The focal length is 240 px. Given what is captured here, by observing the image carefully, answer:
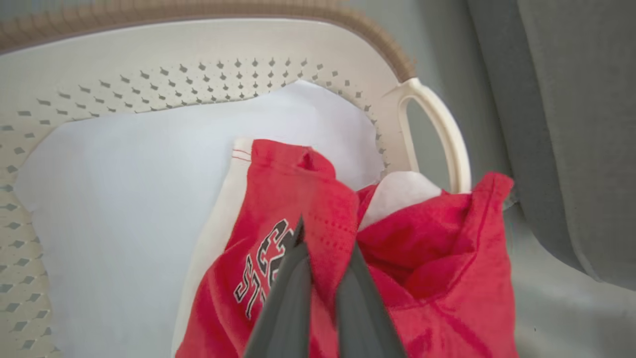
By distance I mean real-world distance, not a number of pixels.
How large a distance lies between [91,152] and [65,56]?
3.47 inches

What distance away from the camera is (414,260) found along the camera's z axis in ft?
0.474

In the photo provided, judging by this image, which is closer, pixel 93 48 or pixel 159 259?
pixel 93 48

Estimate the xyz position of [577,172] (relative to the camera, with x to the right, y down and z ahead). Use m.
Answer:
(0.277, -0.018, 0.246)

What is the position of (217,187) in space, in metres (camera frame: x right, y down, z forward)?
(-0.096, -0.002, 0.227)

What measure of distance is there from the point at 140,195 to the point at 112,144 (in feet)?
0.162

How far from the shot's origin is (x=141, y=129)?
212mm

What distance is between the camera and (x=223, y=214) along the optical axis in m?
0.218

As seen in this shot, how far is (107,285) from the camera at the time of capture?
7.42 inches

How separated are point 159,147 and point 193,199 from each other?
5.6 cm

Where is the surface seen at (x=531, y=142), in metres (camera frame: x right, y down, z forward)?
(0.260, -0.058, 0.285)

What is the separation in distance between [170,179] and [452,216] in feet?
0.750

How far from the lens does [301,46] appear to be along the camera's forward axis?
0.590 feet

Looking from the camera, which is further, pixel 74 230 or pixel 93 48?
pixel 74 230

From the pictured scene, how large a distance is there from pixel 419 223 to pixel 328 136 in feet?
0.440

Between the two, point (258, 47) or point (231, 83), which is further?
point (231, 83)

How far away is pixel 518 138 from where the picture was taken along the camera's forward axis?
30.2 cm

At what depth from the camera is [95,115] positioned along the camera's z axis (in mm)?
190

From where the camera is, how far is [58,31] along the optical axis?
12.1 centimetres

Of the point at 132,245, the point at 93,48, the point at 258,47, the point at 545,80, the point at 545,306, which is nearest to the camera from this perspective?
the point at 93,48

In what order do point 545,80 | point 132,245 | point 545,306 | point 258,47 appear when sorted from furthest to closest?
point 545,306 → point 545,80 → point 132,245 → point 258,47

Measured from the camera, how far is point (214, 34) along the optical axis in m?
0.156

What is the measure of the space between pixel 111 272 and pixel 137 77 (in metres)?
0.158
